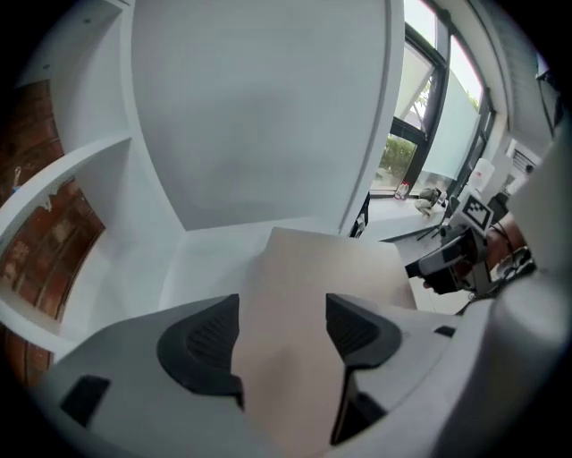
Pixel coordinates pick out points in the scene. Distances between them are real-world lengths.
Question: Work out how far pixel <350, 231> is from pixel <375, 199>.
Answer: Approximately 78.9 cm

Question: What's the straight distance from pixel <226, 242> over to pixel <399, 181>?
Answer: Approximately 198.9 cm

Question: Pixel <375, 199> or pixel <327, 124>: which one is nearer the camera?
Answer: Pixel <327, 124>

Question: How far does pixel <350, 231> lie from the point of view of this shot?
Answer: Approximately 99.5 cm

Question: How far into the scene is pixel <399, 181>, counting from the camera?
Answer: Approximately 135.0 cm

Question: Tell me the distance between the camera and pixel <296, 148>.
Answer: Approximately 52.1 cm

